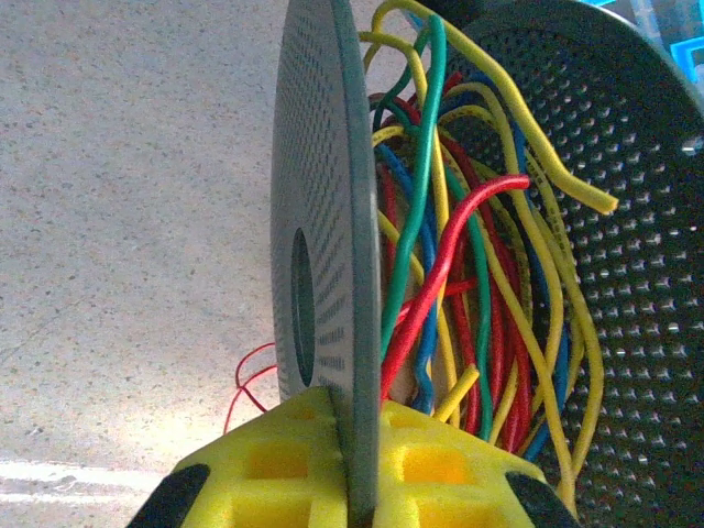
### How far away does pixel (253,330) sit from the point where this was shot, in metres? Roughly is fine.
0.44 metres

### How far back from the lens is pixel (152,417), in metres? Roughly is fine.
0.38 metres

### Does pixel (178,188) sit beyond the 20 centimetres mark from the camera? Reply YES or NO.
YES

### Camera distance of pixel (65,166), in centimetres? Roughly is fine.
32 centimetres

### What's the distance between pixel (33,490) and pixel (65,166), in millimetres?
248 millimetres

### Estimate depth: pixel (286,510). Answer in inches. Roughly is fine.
2 inches

